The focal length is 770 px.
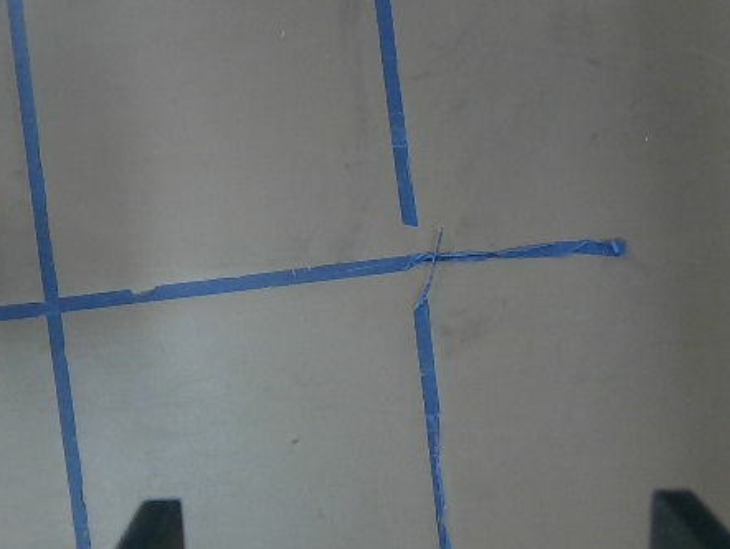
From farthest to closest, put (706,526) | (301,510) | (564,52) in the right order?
(301,510)
(564,52)
(706,526)

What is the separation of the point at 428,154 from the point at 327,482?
228mm

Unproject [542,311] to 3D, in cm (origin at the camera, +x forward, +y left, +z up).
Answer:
(50.6, -11.6, -2.4)

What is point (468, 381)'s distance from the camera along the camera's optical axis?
1.679 ft

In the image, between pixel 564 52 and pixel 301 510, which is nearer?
pixel 564 52

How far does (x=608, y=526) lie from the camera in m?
0.52

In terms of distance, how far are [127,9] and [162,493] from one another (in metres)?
0.33

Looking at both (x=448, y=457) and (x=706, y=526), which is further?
(x=448, y=457)

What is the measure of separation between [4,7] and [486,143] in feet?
1.09

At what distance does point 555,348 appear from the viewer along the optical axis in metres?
0.51

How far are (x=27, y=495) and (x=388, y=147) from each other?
1.116ft

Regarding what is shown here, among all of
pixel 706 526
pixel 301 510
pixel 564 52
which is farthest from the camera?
pixel 301 510

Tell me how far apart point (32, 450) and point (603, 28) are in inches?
18.58

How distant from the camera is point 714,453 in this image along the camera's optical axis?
51.1 cm

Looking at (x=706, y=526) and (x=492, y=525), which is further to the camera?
(x=492, y=525)

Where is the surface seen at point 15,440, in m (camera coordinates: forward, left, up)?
(0.524, 0.238, -0.113)

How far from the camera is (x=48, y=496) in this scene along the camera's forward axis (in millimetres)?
527

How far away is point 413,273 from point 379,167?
0.240 feet

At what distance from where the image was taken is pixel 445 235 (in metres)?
0.50

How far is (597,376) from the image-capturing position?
509 mm

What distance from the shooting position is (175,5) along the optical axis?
0.49 meters

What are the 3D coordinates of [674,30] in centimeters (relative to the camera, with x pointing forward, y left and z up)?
(48.8, -19.9, 15.6)

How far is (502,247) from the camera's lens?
0.50m
